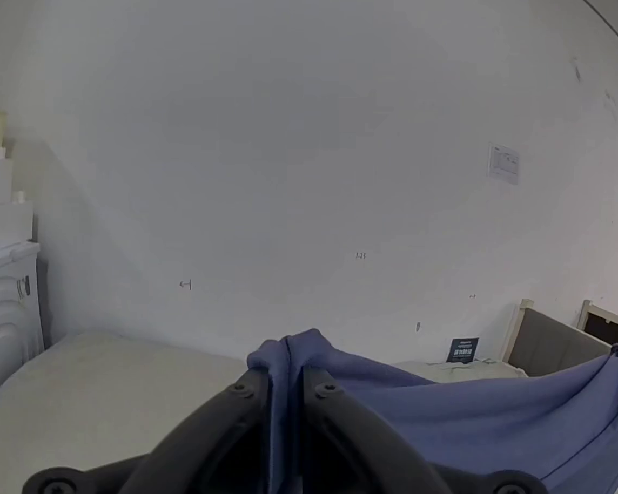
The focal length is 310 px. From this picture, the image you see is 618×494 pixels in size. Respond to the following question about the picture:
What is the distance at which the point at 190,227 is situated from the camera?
105.3 cm

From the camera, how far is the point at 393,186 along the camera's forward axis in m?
1.166

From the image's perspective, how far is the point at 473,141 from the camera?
120.4cm

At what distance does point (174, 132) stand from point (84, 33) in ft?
2.175

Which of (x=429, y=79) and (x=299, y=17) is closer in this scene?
(x=299, y=17)

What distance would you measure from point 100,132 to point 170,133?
0.970 ft

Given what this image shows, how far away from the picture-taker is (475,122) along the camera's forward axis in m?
1.192

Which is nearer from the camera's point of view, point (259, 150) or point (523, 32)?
point (259, 150)

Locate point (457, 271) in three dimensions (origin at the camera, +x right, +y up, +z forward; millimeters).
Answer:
(670, -112, 1283)

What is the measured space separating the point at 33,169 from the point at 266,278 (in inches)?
42.88

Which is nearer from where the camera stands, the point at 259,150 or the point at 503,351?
the point at 259,150

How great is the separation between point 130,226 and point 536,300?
79.76 inches

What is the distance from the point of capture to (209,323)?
111.9cm

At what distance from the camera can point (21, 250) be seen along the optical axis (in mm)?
743

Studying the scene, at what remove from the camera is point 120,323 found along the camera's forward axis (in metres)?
1.057

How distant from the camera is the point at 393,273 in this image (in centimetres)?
122.3

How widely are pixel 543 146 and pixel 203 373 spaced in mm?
1920

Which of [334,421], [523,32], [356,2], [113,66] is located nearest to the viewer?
[334,421]

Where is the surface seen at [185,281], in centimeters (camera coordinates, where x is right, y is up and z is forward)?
(-46.0, -13.0, 107.9)

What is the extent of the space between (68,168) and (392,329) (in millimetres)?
1493

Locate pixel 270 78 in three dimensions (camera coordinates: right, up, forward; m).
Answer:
(-0.135, 0.619, 1.011)

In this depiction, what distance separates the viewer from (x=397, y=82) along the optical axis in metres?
1.101

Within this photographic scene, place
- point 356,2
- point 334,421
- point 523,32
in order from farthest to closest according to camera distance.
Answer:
1. point 523,32
2. point 356,2
3. point 334,421
